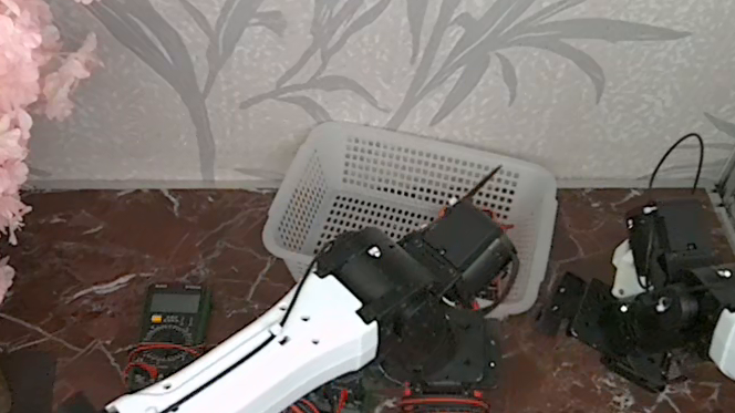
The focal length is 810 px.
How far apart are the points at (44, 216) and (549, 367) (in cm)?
74.3
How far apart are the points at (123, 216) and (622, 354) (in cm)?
73.6
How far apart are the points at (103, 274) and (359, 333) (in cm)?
67.6
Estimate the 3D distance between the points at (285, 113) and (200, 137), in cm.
13.4
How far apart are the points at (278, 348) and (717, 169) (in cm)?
98.8
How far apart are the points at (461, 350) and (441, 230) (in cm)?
14.0
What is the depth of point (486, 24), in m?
1.070
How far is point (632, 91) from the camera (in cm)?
115.5
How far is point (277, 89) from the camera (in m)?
1.147
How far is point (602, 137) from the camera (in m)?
1.224
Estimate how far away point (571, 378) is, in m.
1.026
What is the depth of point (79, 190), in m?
1.235
